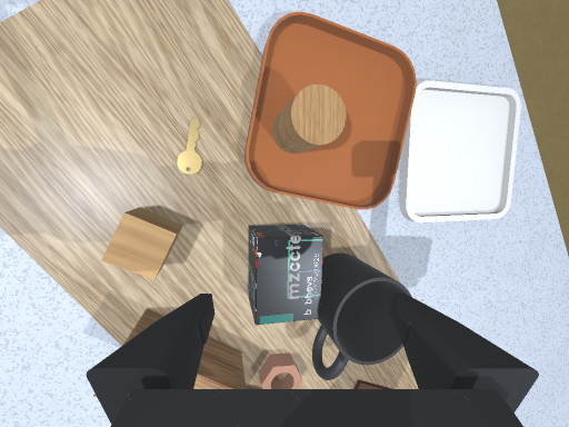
What depth would a depth sensor at the camera report for the surface at x=316, y=113?
(A) 34 inches
(B) 8 inches
(C) 4 inches
(D) 16 inches
=> (B)
Relative to the box seen at x=285, y=272, how far back does the mug seen at x=357, y=316 sit?
(A) 4 inches
(B) 3 inches
=> (B)
how far past the cylinder seen at x=310, y=119 is the key seen at x=190, y=152, depth-wise
(A) 2 inches
(B) 1 inch
=> (A)
How far is the block seen at x=142, y=242 from me, looking through this camera?
(A) 8 inches
(B) 6 inches
(C) 12 inches
=> (A)
Distance of the nut seen at x=279, y=366 from the lens?
(A) 16 inches
(B) 5 inches
(C) 11 inches
(D) 7 inches
=> (C)
